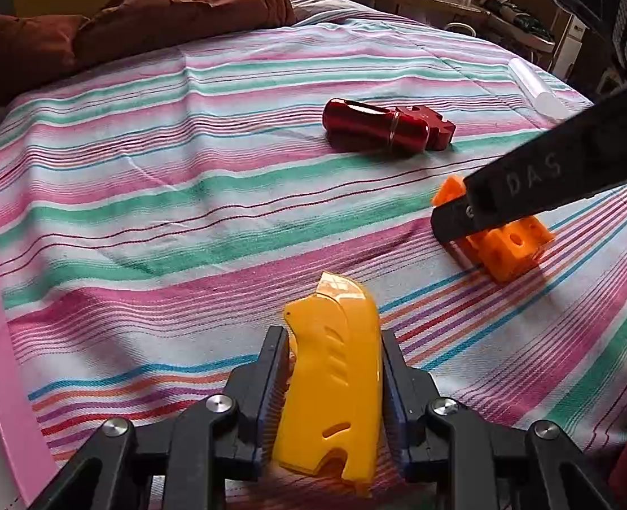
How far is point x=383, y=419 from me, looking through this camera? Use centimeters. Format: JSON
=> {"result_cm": 9.4}
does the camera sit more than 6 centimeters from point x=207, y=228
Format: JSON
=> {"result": true}
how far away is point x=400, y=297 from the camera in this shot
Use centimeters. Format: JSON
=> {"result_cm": 14.4}
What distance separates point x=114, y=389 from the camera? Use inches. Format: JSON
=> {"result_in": 4.0}
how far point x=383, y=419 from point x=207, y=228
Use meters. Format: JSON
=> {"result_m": 0.115}
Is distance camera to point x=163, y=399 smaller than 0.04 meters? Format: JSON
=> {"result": false}
